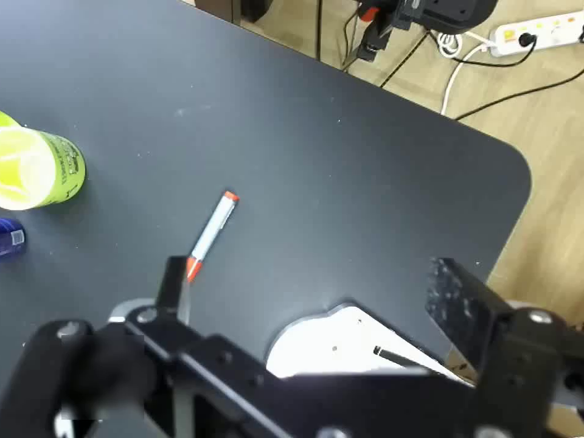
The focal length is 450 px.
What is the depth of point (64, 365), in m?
0.095
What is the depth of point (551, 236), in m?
1.319
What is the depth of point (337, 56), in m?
1.386
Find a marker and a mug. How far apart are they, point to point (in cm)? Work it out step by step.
Marker: at (229, 199), depth ≈ 54.2 cm
Mug: at (28, 162), depth ≈ 48.9 cm
Gap in the image plane ≈ 22.3 cm
Depth gap = 54.2 − 48.9 = 5.3 cm
Distance = √(gap in the image plane² + depth gap²) = √(22.3² + 5.3²) = 22.9 cm
